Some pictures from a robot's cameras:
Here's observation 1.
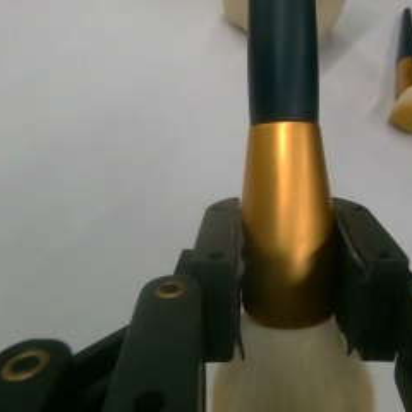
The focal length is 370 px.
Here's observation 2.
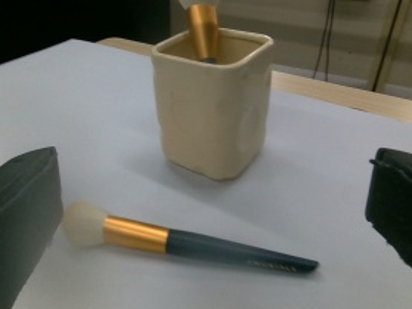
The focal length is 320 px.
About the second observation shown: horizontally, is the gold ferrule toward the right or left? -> left
